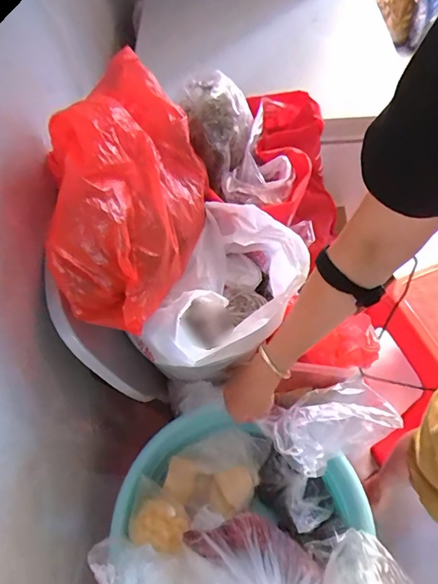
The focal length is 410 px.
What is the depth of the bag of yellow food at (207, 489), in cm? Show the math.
Edge pixels: (128, 535), (269, 445)
Physical size ≈ 26.5 cm
Size in the image = sqrt((269 - 128)^2 + (535 - 445)^2) = 167 px
Distance = focal length * physical size / size in the image = 410 * 26.5 / 167 = 65.1 cm
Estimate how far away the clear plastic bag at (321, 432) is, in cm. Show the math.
Edge pixels: (276, 451), (383, 397)
Physical size ≈ 16.3 cm
Size in the image = sqrt((383 - 276)^2 + (451 - 397)^2) = 120 px
Distance = focal length * physical size / size in the image = 410 * 16.3 / 120 = 55.7 cm
